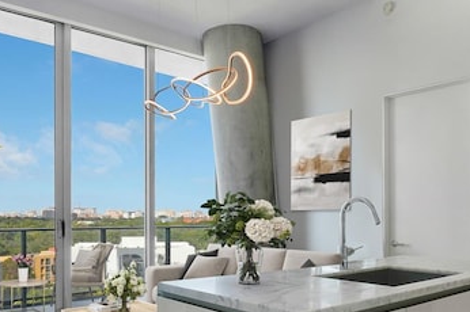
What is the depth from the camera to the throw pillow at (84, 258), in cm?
534.0
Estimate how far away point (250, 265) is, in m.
2.033
